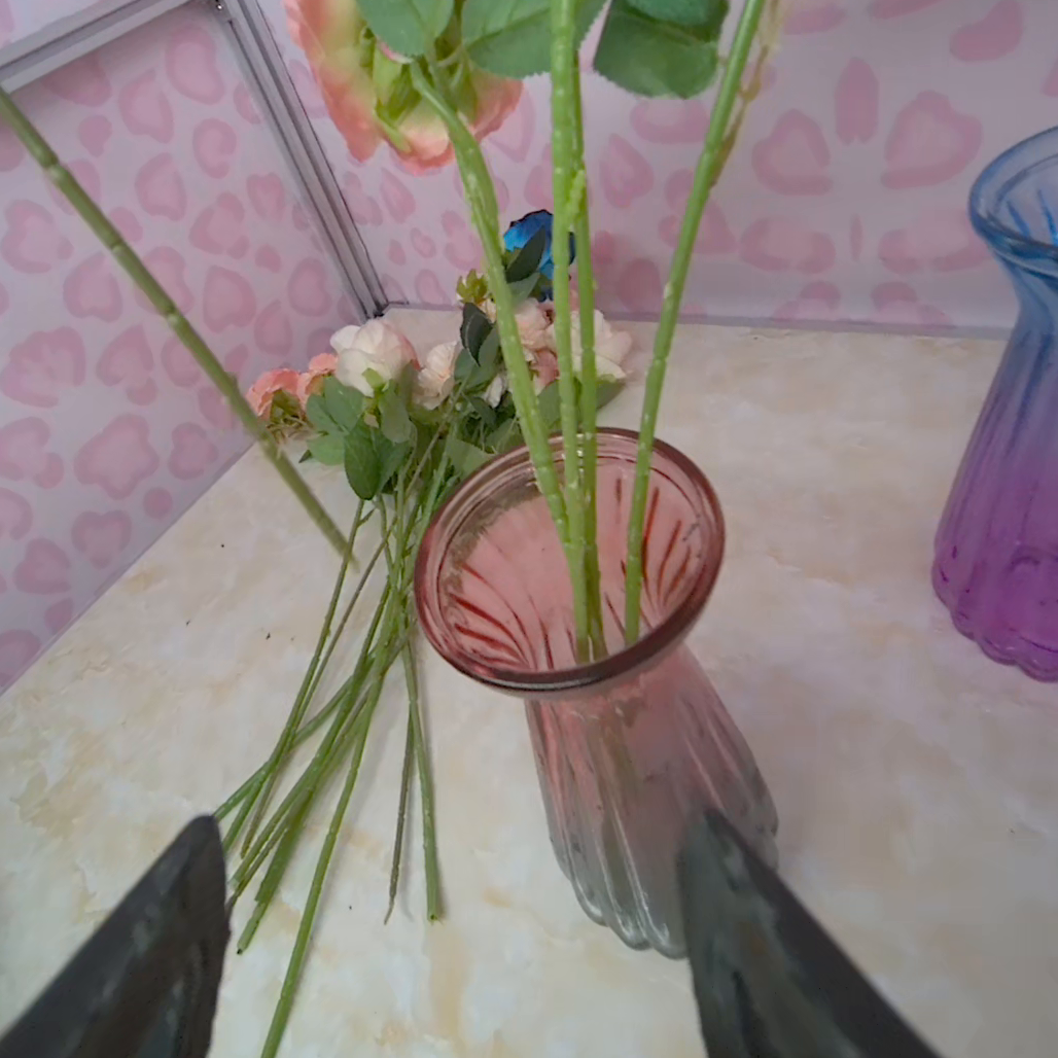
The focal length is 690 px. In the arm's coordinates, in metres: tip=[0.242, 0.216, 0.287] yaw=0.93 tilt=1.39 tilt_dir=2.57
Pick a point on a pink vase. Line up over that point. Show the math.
Pink vase: at (631, 801)
Spot straight below the gripper: below the image
Error right in the image ≈ 0.010 m
Error up in the image ≈ 0.081 m
Image right, in the arm's axes = (cos(yaw), sin(yaw)) = (cos(0.93), sin(0.93)) = (0.598, 0.802)
Image up, in the arm's axes = (-sin(yaw), cos(yaw)) = (-0.802, 0.598)
Move = error right × image right + error up × image up = 0.010 × (0.598, 0.802) + 0.081 × (-0.802, 0.598) = (-0.059, 0.056) m
Goal = tip + move = (0.242, 0.216) + (-0.059, 0.056) = (0.183, 0.272) m
Distance to move = √((-0.059)² + 0.056²) = 0.081 m
Lined up to begin with (within 0.02 m)? 0.081 ≥ 0.02, so no
